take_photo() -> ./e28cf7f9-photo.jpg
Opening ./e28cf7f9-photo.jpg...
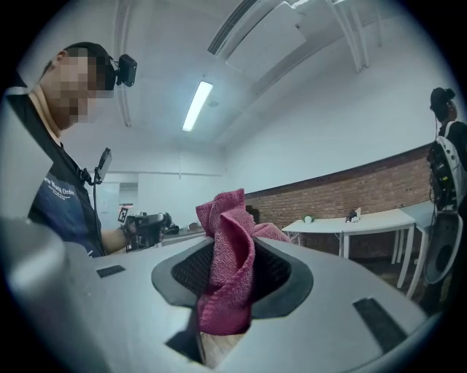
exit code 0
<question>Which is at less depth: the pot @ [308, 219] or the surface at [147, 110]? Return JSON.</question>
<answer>{"value": "pot @ [308, 219]"}</answer>
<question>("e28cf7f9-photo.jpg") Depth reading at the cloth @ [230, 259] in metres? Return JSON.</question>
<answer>{"value_m": 0.07}</answer>
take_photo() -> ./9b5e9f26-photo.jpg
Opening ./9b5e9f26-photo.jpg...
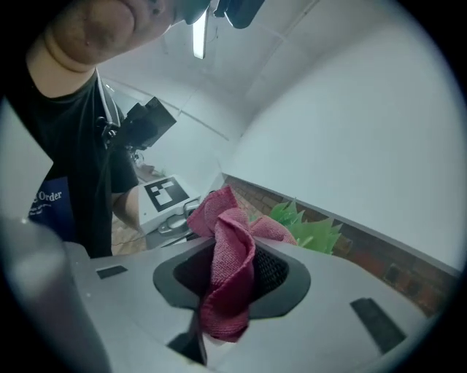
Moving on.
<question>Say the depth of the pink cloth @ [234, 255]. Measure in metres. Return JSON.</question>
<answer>{"value_m": 0.07}</answer>
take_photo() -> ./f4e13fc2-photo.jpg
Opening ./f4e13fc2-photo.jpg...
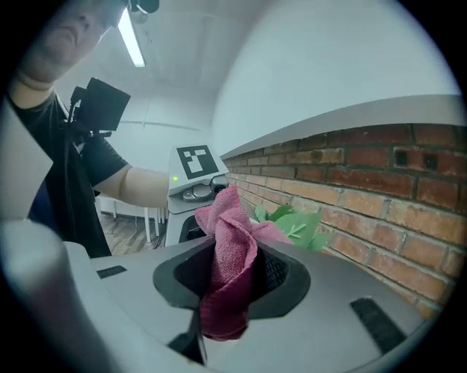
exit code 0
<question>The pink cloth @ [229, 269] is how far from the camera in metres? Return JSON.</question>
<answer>{"value_m": 0.07}</answer>
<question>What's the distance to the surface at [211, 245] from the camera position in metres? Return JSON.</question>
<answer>{"value_m": 0.07}</answer>
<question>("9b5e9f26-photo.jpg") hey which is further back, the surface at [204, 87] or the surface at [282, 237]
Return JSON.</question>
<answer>{"value": "surface at [204, 87]"}</answer>
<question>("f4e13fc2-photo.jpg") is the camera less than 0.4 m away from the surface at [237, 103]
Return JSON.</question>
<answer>{"value": false}</answer>
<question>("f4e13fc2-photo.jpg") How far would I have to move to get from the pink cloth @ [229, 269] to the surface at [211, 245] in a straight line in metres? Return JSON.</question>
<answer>{"value_m": 0.02}</answer>
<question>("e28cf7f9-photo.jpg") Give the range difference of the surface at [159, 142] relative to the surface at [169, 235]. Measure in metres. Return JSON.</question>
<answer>{"value_m": 0.84}</answer>
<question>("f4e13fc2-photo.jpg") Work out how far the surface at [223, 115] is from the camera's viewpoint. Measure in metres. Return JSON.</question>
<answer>{"value_m": 1.12}</answer>
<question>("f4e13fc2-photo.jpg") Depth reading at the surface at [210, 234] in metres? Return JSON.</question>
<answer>{"value_m": 0.09}</answer>
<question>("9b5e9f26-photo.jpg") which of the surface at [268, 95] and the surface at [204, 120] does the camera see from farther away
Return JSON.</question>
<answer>{"value": "surface at [204, 120]"}</answer>
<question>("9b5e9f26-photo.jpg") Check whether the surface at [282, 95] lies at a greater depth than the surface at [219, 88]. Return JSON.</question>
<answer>{"value": false}</answer>
